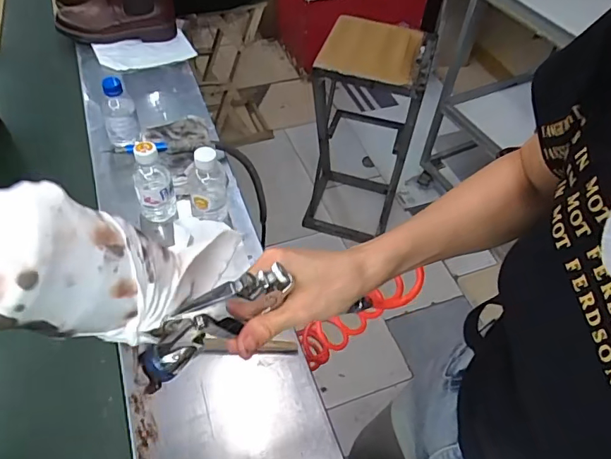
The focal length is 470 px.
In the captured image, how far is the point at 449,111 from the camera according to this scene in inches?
68.94

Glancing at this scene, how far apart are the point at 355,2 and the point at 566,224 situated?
229.4 cm

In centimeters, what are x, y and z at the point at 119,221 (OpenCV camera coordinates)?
(-12.7, -0.6, 32.3)

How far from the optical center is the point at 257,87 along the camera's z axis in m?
2.520

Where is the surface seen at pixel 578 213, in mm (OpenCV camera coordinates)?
(151, -9, 261)

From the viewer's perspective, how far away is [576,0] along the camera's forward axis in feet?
5.323

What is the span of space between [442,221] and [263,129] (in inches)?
74.47

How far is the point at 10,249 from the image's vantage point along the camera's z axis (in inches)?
9.94

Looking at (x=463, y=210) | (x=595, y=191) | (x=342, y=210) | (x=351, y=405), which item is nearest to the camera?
(x=595, y=191)

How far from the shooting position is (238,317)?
351 mm

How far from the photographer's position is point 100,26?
1.099 meters

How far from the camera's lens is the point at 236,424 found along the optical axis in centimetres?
58.3

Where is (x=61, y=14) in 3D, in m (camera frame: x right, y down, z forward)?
(-0.579, -0.510, 1.123)

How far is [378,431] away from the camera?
2.641 feet

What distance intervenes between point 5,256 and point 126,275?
0.071 meters

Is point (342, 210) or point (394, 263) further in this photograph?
point (342, 210)

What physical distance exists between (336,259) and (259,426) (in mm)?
320

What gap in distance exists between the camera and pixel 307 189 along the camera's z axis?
234.8cm

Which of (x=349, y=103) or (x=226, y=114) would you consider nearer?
(x=226, y=114)

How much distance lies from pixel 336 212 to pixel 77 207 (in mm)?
1668

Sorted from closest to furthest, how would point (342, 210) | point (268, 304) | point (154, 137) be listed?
point (268, 304) < point (154, 137) < point (342, 210)

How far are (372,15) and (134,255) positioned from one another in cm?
234.7

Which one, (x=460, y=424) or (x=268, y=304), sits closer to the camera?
(x=268, y=304)
